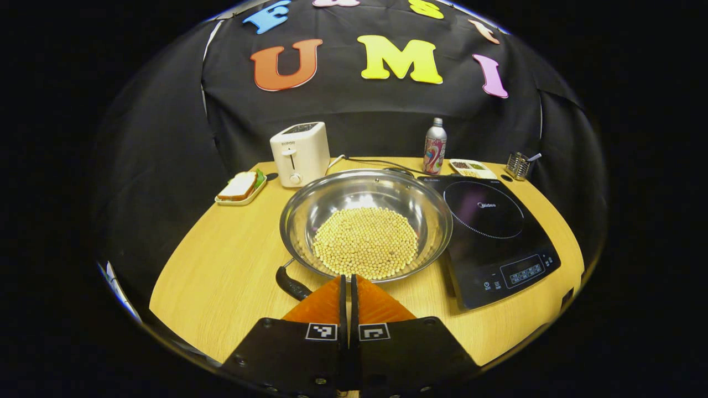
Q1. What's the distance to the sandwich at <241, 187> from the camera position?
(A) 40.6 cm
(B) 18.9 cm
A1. A

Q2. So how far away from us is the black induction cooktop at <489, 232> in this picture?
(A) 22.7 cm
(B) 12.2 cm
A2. A

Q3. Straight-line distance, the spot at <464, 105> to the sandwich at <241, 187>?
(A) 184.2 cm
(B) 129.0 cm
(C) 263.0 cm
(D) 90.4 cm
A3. D

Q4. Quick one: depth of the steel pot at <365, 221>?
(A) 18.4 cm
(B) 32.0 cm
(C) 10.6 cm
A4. B

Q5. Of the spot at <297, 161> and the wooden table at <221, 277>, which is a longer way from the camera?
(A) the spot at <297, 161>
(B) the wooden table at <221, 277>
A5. A

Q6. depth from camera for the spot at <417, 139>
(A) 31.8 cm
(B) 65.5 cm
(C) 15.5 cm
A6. B

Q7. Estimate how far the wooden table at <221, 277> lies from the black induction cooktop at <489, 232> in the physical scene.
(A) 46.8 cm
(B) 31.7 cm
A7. A

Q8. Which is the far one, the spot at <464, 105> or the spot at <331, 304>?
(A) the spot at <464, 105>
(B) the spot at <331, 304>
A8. A

